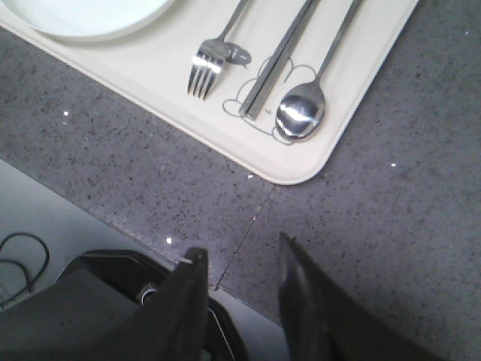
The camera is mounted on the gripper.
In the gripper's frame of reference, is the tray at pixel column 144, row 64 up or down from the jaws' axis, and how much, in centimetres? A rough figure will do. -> Move 5 centimetres up.
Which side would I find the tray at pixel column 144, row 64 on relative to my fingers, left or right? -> That's left.
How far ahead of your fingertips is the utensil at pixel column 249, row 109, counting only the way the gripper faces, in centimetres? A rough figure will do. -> 21 centimetres more.
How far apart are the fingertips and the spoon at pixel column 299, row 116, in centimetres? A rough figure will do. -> approx 20 centimetres
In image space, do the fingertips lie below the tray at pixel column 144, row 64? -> Yes.
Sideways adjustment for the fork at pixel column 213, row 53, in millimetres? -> Looks like 25 millimetres to the left.
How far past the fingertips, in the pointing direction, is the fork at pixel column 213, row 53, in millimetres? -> Estimated 223 millimetres.
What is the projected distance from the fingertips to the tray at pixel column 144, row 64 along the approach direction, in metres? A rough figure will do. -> About 0.23 metres, forward only.
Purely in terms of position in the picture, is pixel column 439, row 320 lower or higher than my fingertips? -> Pixel column 439, row 320 is lower in the picture.
